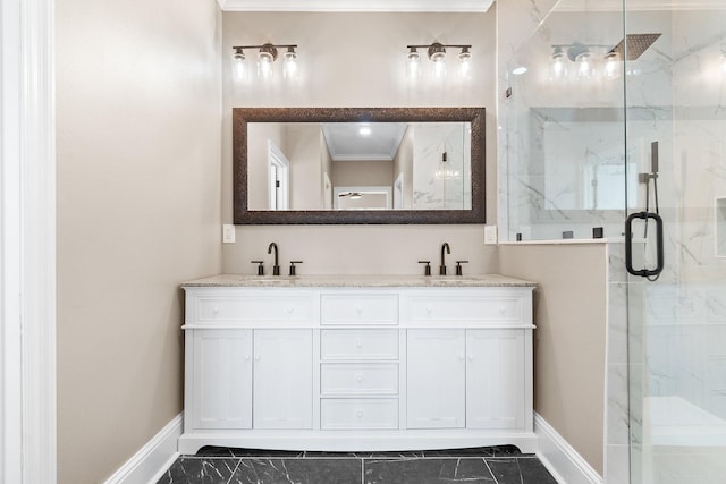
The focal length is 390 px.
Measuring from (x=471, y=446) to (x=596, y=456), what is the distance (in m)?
0.62

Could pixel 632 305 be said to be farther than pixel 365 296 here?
No

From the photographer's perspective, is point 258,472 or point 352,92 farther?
point 352,92

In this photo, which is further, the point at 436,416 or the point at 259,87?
the point at 259,87

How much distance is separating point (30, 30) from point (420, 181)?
193cm

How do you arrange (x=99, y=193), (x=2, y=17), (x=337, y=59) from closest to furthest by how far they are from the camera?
(x=2, y=17) → (x=99, y=193) → (x=337, y=59)

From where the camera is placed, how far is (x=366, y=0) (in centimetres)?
251

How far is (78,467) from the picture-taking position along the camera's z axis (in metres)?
1.31

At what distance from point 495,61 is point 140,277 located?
243cm

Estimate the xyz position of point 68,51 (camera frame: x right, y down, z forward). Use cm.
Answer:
(-95, -62, 126)

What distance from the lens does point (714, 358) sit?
1.37 m

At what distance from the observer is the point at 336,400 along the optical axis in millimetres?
2010

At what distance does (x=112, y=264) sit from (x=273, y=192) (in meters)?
1.21

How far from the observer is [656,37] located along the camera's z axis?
149 cm

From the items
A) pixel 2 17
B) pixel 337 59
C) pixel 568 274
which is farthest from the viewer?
pixel 337 59

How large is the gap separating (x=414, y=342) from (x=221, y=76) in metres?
2.06

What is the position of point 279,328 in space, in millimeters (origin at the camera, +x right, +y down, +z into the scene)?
(-428, 442, 2006)

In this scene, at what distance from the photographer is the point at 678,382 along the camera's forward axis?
1426 mm

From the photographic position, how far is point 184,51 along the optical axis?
6.75 ft

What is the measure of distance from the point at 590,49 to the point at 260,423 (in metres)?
2.35

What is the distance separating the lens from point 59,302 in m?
1.23

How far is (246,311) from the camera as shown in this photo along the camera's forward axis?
2014 mm

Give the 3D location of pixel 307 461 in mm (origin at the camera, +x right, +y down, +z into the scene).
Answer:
(-270, 1082, 1922)
